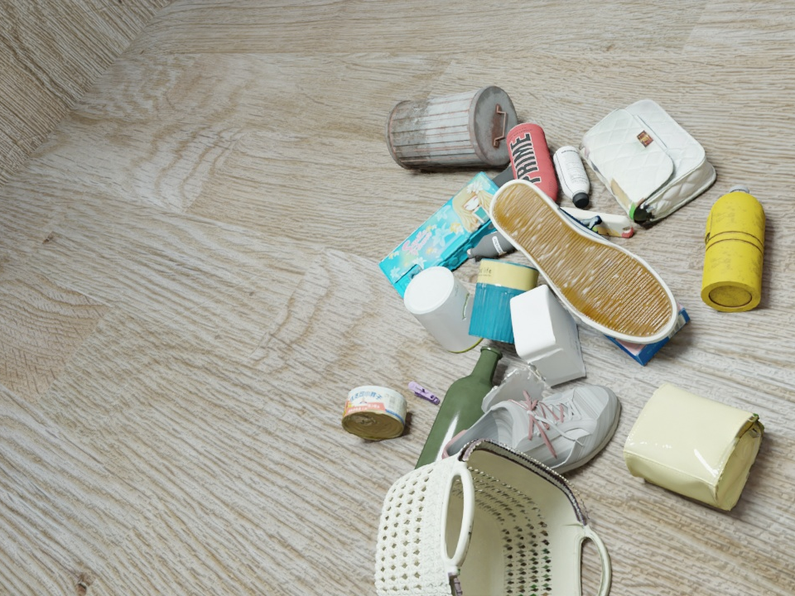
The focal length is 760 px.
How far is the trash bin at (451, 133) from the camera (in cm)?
129.2
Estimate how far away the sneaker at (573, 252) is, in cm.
98.6
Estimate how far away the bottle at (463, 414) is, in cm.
98.0
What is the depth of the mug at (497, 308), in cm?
104.9
